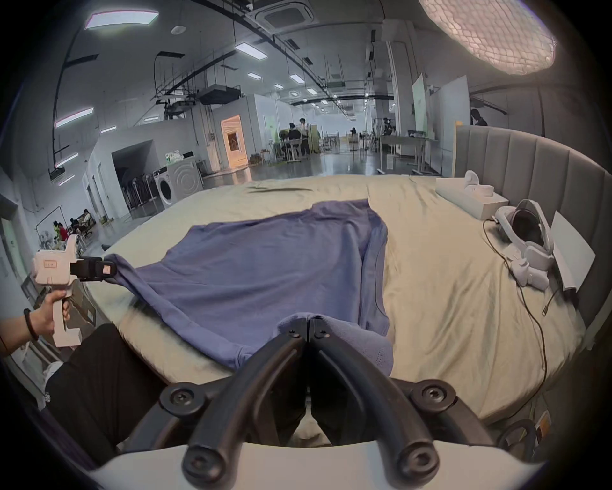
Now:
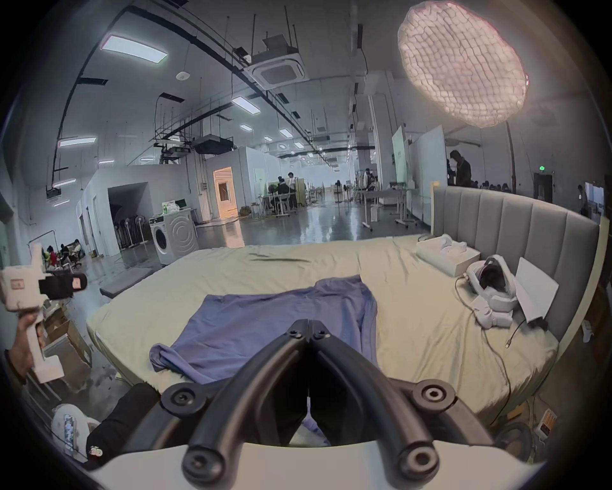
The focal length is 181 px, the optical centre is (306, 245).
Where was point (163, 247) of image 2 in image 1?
[169, 197]
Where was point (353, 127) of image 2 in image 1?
[371, 76]
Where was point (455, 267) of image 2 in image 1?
[482, 207]
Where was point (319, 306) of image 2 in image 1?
[314, 230]
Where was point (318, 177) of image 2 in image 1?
[333, 126]
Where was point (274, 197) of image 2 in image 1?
[286, 143]
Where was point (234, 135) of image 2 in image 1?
[241, 83]
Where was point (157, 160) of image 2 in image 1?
[161, 118]
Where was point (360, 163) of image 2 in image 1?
[377, 112]
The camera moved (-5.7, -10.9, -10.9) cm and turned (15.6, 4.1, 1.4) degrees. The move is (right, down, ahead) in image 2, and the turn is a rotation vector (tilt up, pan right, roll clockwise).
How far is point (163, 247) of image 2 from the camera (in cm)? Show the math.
Match in image 1: (169, 197)
Lens distortion: too large to triangulate
Depth ≈ 234.2 cm
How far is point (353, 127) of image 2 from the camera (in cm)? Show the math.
Match in image 1: (371, 76)
Lens distortion: too large to triangulate
Depth ≈ 634.8 cm
